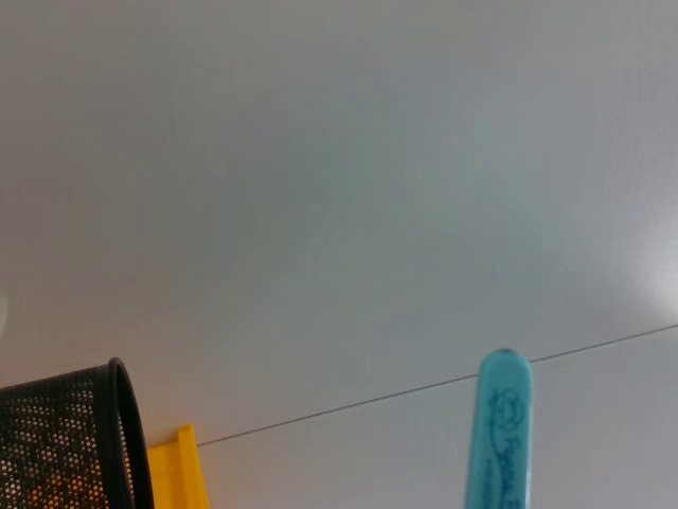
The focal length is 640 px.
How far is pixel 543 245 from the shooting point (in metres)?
0.487

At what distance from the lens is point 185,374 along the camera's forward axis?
456mm

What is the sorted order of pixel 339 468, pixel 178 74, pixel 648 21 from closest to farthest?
pixel 178 74, pixel 648 21, pixel 339 468

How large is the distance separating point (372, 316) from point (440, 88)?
0.175 meters

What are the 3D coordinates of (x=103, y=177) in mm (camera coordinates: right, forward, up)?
(-125, 355, 44)

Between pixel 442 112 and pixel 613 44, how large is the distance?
0.116 meters

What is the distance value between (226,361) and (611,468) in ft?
1.620

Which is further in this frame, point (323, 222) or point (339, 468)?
point (339, 468)

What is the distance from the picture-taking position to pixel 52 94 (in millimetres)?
323

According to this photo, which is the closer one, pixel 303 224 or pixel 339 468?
pixel 303 224

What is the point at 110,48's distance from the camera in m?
0.319

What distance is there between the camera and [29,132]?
1.083 ft

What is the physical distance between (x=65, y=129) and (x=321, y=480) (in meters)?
0.383

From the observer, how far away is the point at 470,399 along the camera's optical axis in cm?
57.4

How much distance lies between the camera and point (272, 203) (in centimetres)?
39.6

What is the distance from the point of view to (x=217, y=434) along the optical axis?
502 millimetres

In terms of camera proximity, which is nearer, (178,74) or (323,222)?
(178,74)

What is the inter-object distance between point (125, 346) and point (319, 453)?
0.691 ft

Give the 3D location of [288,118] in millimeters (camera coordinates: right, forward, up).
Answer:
(-24, 366, 79)

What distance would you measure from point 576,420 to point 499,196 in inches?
12.21

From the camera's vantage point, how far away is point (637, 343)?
0.594m

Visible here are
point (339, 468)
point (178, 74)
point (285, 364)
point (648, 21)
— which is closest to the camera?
point (178, 74)

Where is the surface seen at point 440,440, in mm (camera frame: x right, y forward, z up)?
(100, 597, -169)
